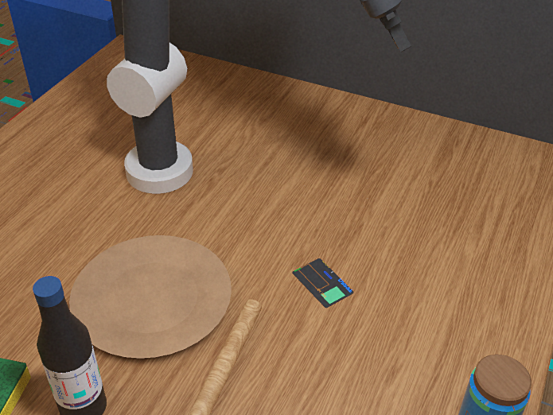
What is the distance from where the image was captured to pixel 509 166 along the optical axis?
1300 mm

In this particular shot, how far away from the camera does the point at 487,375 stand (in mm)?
845

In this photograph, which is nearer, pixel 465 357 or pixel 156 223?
pixel 465 357

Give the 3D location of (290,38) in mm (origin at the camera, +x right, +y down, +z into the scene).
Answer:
(29, -341, 1452)

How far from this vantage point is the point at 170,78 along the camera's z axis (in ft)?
3.692

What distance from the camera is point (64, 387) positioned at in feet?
2.793

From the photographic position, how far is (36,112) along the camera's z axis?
1.414 metres

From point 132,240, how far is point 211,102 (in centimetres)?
41.6

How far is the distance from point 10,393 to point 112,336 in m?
0.151

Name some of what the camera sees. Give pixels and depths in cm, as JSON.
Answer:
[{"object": "bottle", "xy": [68, 357], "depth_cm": 81.7}, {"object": "plate", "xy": [151, 296], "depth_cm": 106.3}, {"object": "card", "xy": [322, 282], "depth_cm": 109.0}, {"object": "jar", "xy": [495, 397], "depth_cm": 82.5}]

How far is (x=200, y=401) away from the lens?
35.80 inches

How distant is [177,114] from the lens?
1413 millimetres

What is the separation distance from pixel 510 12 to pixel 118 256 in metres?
0.768

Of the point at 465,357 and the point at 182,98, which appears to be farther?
the point at 182,98

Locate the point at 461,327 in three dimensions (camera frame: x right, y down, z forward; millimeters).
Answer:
(262, 171, 1031)

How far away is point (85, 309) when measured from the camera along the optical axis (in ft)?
3.390

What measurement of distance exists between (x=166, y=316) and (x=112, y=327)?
0.253 feet
